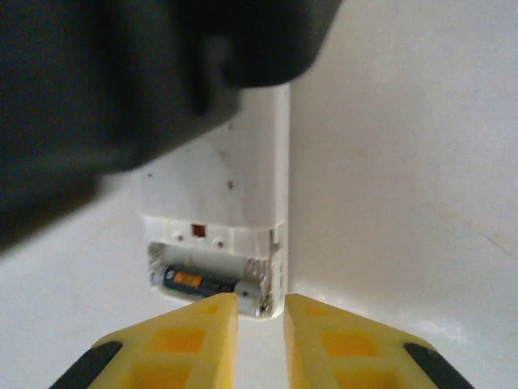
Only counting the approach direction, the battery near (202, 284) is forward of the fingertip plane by 20 mm.
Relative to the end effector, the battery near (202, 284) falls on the left.
